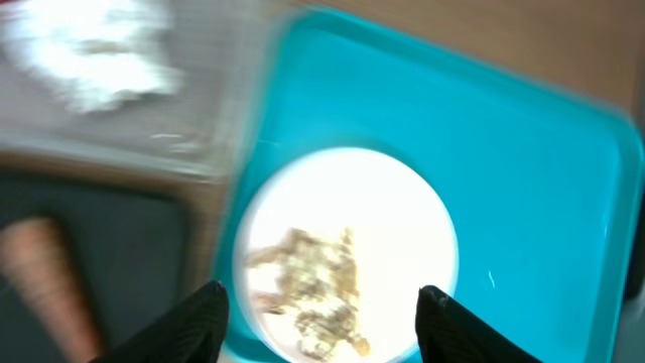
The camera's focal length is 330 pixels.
How far is the teal tray at pixel x=525, y=154 from the end effector fingertips? Roughly is fine.
~32 centimeters
